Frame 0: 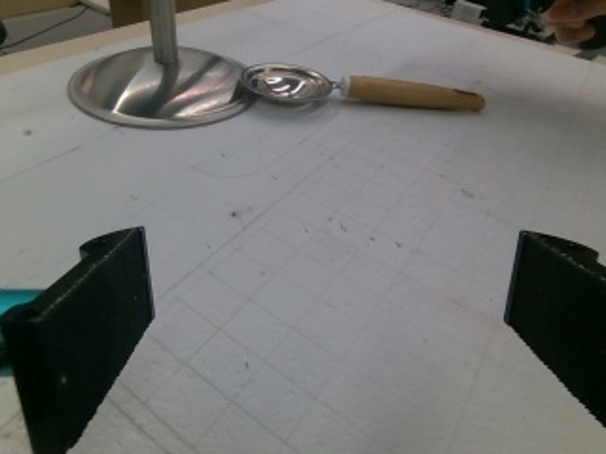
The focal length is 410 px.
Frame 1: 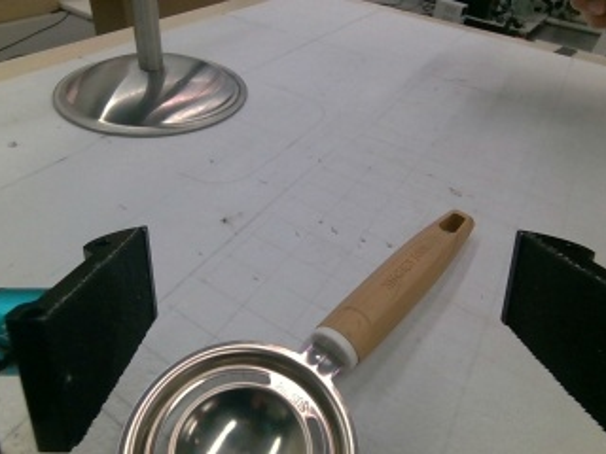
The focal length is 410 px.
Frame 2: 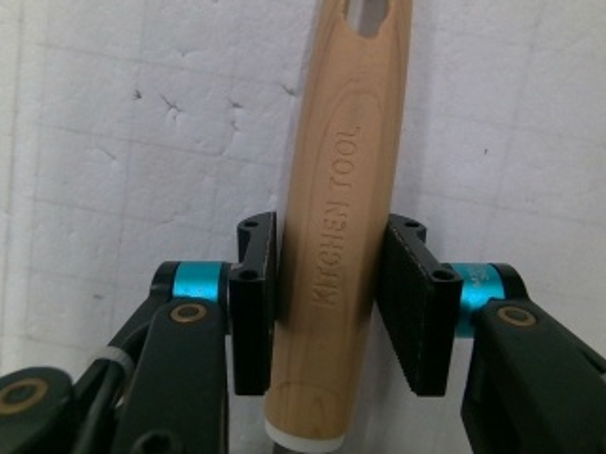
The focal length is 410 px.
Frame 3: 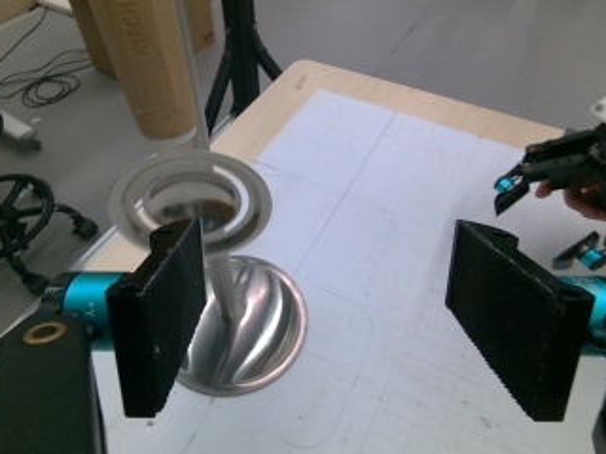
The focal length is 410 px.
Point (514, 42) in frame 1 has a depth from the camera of 566 mm.
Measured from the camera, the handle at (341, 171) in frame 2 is 80 mm away.
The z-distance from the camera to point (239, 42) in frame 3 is 1293 mm.
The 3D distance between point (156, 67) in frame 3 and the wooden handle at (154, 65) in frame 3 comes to 1 mm.
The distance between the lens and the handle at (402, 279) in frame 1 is 177 mm.
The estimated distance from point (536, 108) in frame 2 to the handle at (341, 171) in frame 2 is 59 mm.
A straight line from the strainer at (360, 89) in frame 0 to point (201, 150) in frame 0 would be 144 mm long.
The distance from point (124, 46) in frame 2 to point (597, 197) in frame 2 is 126 mm.
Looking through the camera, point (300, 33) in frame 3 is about 2070 mm away.
